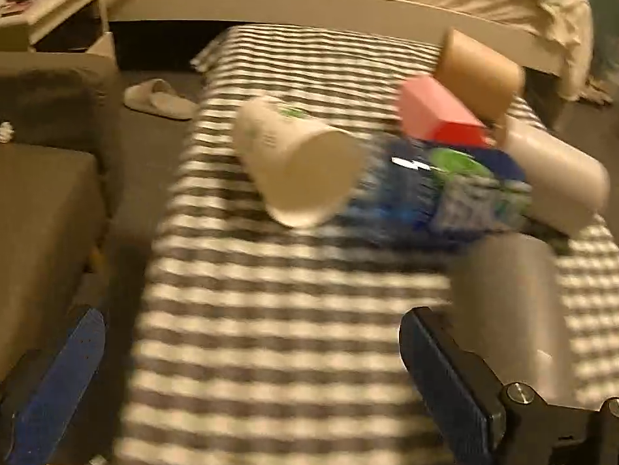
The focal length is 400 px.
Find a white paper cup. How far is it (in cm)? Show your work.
Pixel: (303, 163)
Endpoints: (266, 209), (311, 117)
Apparent size = √((311 - 266)² + (209 - 117)²) = 102 px
Actual size ≈ 6.2 cm
Depth = focal length · actual size / apparent size = 400 · 6.2 / 102 = 24.3 cm
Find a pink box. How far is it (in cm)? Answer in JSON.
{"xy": [430, 113], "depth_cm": 27.8}
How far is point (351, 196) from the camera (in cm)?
27.1
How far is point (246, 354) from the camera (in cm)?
20.1
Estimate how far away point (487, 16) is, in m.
1.092
